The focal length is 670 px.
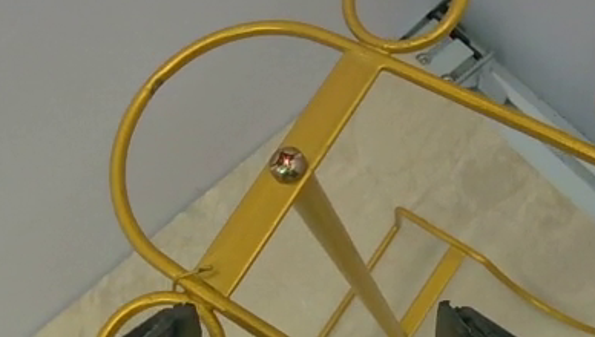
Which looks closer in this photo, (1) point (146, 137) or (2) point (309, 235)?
(1) point (146, 137)

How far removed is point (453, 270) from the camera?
479 mm

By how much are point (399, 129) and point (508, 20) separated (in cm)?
12.1

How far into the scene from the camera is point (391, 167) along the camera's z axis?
522 mm

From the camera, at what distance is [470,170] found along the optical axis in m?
0.505

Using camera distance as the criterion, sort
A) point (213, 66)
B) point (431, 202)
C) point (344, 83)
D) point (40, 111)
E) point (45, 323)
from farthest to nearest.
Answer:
point (45, 323) > point (431, 202) > point (213, 66) > point (40, 111) > point (344, 83)

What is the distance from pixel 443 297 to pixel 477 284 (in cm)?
2.6

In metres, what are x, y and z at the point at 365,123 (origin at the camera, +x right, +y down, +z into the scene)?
(0.056, -0.036, 0.543)

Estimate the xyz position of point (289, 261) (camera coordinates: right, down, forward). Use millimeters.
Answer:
(-6, 72, 515)

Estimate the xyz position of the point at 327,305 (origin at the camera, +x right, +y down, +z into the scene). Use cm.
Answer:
(2.3, 10.3, 49.4)

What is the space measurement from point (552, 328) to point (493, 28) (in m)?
0.250

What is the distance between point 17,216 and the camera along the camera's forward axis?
44.6 cm

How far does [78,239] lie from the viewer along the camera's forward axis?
50.2 cm

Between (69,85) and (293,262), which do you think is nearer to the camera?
(69,85)

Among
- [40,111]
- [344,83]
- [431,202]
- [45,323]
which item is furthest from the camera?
[45,323]

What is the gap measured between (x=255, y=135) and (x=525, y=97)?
22.6 cm

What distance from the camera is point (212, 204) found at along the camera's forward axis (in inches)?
21.71

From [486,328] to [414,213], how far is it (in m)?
0.385

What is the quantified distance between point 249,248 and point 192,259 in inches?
15.27

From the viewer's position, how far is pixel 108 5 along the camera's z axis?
0.373 meters

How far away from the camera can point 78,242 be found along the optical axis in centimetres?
50.4

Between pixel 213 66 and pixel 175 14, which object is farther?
pixel 213 66

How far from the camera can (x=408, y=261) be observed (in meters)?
0.490
